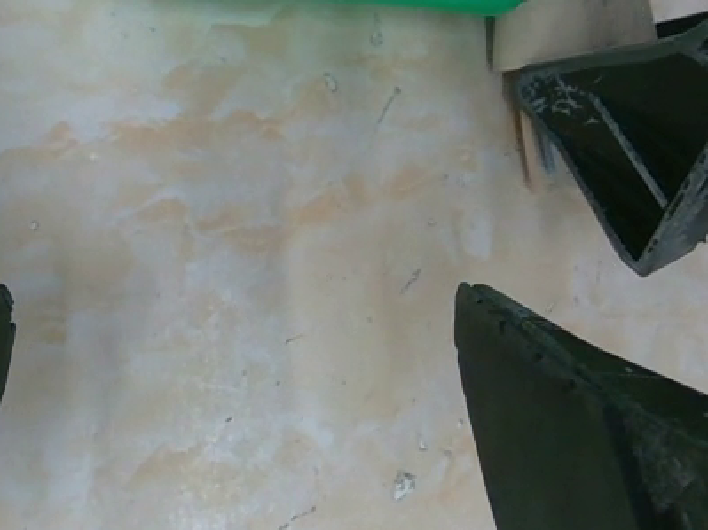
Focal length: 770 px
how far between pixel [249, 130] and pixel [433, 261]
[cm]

Approximately 7.7 centimeters.

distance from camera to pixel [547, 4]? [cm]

Approximately 25.6 centimeters.

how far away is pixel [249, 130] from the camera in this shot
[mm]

Approximately 224 millimeters.

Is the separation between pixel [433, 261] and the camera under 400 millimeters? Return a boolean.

True

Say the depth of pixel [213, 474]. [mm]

Approximately 217 millimeters.

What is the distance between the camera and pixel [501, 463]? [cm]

Approximately 13.1 centimeters.

